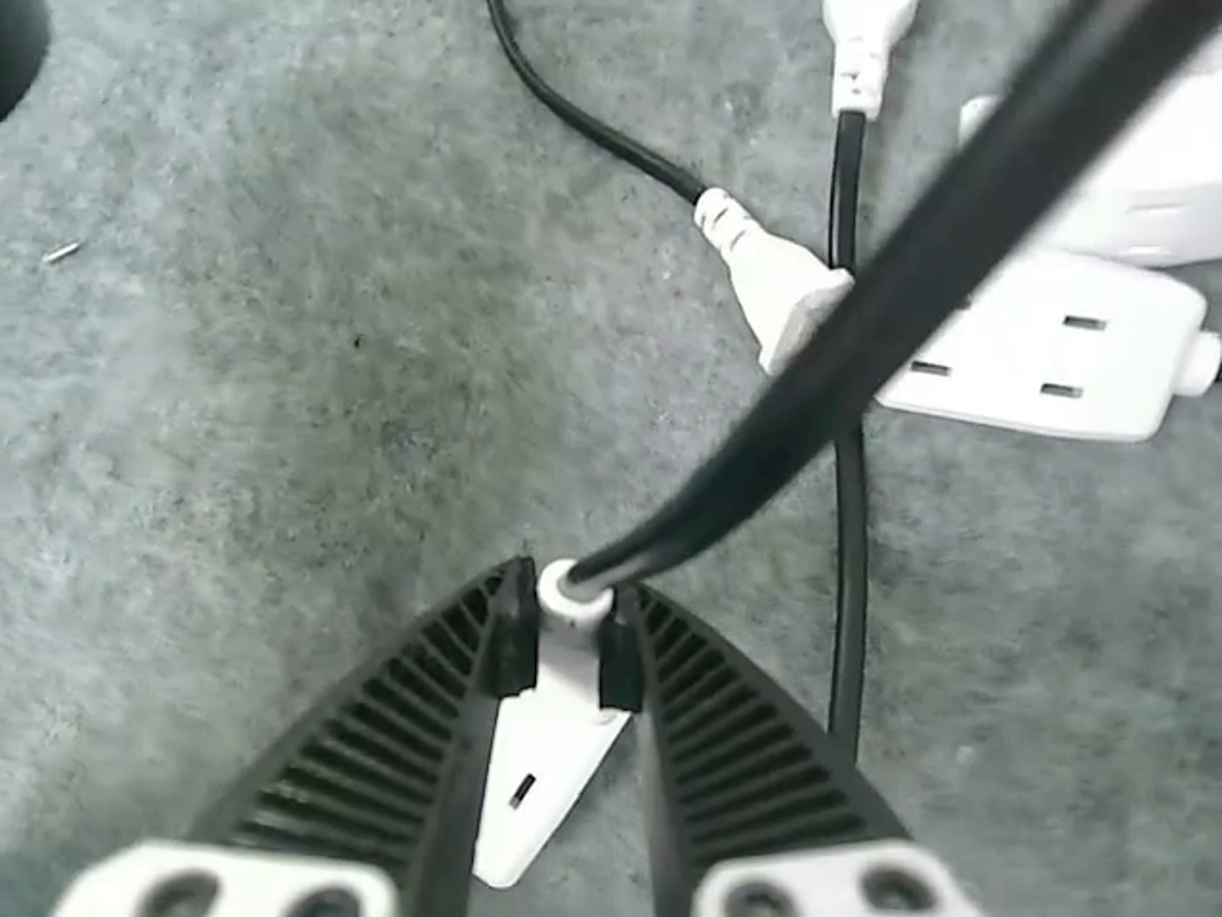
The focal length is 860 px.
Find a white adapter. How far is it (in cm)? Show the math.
Position in the image: (1072, 344)
Endpoints: (1041, 432), (1071, 255)
Size in pixels = sqrt((1071 - 1041)^2 + (432 - 255)^2) = 180 px
Actual size ≈ 3.1 cm
Distance = focal length * actual size / size in pixels = 860 * 3.1 / 180 = 14.8 cm
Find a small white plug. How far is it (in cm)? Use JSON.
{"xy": [787, 291], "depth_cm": 16.4}
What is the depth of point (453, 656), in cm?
11.0
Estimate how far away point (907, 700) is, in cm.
16.4
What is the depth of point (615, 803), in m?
0.173
